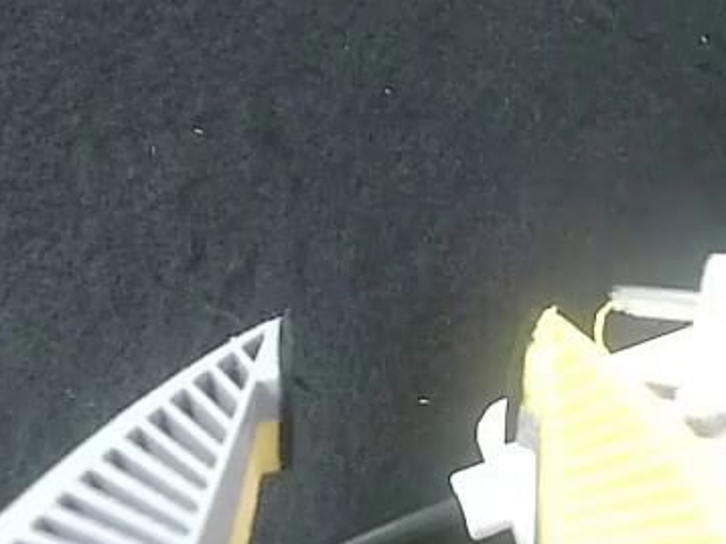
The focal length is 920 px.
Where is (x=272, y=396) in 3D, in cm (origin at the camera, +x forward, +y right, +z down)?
(11.0, -1.1, 1.5)

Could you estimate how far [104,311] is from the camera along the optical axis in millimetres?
185

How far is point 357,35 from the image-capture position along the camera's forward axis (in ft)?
0.693

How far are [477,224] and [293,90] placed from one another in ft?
0.171

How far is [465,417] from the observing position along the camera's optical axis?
0.580 feet

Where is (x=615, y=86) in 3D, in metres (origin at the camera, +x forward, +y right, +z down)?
(0.206, 0.057, -0.042)

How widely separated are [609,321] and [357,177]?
6.0 cm

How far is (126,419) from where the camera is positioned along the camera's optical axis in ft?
0.331

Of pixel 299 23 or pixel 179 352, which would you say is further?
pixel 299 23

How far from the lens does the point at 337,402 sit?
7.01 inches

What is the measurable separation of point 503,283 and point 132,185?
81 mm

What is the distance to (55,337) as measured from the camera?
183 mm

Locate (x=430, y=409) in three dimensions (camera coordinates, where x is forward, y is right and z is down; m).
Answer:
(0.177, 0.013, 0.026)

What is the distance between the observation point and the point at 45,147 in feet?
0.658

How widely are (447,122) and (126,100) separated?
7.2 centimetres

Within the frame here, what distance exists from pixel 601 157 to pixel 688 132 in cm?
2.1

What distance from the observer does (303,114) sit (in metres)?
0.203

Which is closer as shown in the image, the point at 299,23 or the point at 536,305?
the point at 536,305

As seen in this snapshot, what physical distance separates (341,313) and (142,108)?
0.217 feet

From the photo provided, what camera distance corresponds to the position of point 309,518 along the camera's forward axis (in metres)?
0.170

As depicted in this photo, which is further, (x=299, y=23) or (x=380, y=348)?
(x=299, y=23)
